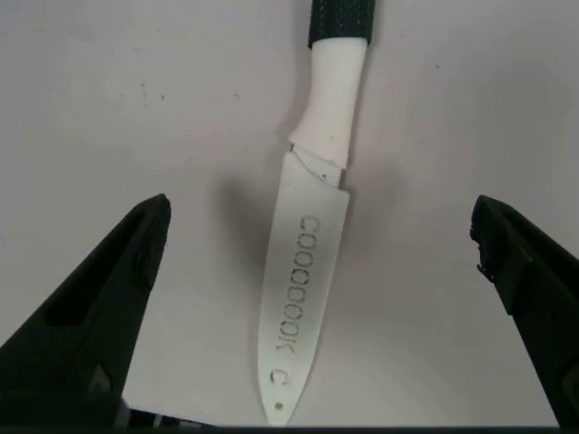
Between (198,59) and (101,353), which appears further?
(198,59)

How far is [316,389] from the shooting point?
0.164 meters

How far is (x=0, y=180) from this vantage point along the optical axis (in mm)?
159

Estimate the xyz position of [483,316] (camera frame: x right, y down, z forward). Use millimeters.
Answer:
(79, 41, 159)

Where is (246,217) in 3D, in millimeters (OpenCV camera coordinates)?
(-17, 0, 157)

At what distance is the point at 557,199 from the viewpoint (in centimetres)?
15.3

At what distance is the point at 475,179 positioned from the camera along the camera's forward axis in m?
0.153

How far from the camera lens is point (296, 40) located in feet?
0.491

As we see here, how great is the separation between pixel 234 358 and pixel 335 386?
44 millimetres

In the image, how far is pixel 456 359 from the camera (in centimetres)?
16.1

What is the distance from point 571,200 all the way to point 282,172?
0.377 ft

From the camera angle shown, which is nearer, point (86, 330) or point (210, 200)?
point (86, 330)

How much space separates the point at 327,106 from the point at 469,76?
0.188 feet

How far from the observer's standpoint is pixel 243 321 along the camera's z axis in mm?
162

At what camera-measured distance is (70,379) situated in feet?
0.212

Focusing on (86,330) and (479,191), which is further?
(479,191)

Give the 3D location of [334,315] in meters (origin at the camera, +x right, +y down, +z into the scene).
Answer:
(0.018, 0.040, 0.161)

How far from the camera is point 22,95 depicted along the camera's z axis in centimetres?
15.6

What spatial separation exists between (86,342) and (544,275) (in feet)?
0.311

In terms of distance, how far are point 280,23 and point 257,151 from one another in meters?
0.049

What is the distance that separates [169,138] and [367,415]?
0.460 ft

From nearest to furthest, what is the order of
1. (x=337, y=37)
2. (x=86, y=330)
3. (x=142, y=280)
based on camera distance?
(x=86, y=330)
(x=142, y=280)
(x=337, y=37)

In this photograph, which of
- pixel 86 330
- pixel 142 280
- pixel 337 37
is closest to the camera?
pixel 86 330
